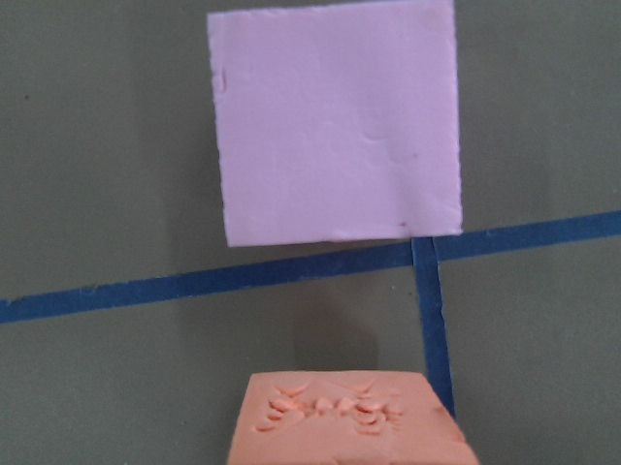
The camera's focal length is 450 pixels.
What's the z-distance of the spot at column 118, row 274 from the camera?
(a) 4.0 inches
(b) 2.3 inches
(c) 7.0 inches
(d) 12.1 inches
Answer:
c
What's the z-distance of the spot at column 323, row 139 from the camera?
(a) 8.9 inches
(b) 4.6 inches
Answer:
b
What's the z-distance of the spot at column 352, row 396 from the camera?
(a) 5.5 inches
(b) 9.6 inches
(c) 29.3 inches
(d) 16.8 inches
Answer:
a
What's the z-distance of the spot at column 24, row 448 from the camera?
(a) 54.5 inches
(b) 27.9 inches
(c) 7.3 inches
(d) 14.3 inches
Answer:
c
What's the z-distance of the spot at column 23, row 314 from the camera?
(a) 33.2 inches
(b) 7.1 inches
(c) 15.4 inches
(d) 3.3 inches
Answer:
b
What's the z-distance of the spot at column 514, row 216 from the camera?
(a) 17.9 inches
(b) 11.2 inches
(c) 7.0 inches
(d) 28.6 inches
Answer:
c
